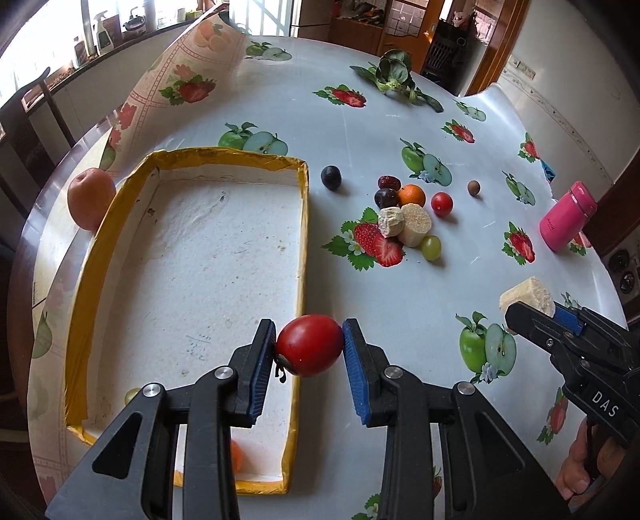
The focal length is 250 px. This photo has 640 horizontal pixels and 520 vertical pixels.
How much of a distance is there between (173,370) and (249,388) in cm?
13.8

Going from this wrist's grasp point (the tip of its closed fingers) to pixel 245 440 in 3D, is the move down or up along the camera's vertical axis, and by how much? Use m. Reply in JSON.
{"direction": "down", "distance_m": 0.101}

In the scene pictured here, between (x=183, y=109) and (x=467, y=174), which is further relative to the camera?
(x=467, y=174)

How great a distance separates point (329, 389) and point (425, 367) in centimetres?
8.9

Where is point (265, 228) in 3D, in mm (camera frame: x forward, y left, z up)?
(239, 42, 34)

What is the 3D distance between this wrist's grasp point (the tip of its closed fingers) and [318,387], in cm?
8.0

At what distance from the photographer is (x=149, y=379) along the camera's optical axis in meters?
0.159

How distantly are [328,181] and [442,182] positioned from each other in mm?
183

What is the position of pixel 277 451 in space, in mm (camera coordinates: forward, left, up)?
(147, 24, -144)

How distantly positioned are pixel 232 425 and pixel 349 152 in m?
0.319

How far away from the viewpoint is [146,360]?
16.6cm

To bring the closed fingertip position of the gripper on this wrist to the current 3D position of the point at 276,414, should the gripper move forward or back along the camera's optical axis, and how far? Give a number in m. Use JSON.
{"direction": "forward", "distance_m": 0.031}

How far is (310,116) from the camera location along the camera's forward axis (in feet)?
1.019

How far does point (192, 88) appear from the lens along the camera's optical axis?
297mm

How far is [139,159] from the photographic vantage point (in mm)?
262

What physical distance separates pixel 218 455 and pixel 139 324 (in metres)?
0.187

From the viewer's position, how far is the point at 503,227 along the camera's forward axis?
11.32 inches

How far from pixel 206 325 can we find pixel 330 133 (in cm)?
28.3

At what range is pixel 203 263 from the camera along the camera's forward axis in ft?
0.706

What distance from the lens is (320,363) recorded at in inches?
4.11

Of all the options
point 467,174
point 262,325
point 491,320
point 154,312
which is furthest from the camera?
point 467,174

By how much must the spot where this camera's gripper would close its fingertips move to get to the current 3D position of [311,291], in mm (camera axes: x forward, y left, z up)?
(87, -3, 9)

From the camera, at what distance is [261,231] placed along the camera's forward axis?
0.237 meters

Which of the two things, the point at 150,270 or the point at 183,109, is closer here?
the point at 150,270

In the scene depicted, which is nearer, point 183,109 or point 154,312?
point 154,312

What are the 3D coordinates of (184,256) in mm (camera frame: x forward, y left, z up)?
(216, 119, 6)

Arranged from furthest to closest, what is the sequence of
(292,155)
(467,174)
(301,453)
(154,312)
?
(467,174) → (292,155) → (154,312) → (301,453)
